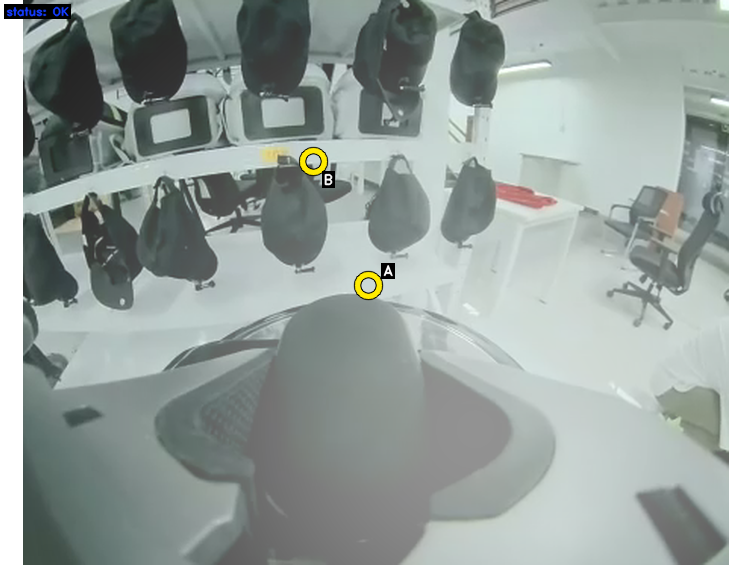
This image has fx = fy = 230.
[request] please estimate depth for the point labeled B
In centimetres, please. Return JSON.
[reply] {"value_cm": 42.6}
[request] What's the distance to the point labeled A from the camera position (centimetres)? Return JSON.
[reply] {"value_cm": 70.6}
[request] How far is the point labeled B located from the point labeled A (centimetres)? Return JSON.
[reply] {"value_cm": 40.1}
